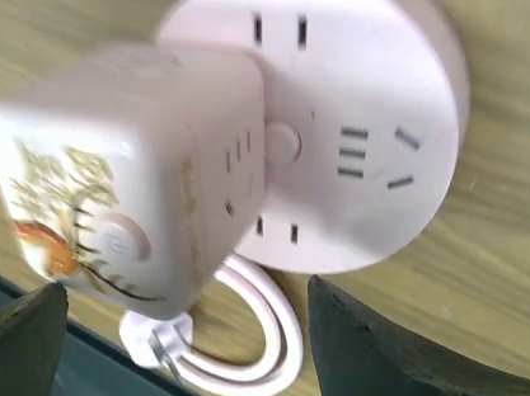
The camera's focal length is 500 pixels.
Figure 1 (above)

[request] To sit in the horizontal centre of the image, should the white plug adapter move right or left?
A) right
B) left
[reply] A)
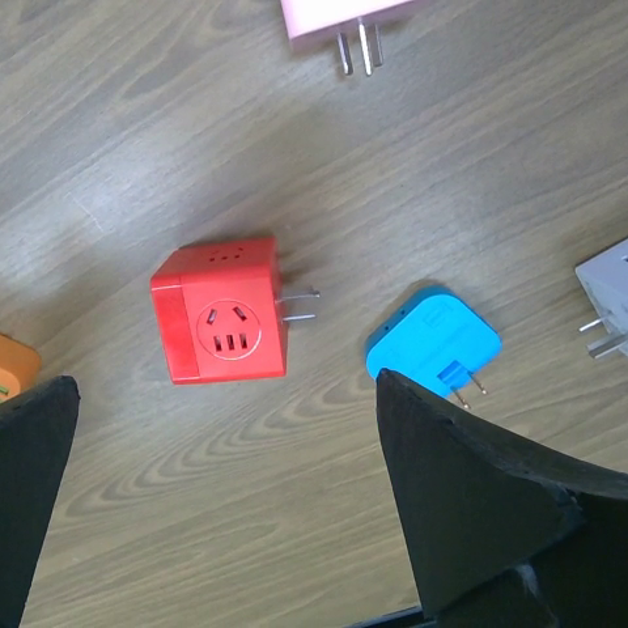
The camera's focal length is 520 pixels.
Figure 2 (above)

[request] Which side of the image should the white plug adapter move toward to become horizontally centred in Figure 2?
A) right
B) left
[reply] B)
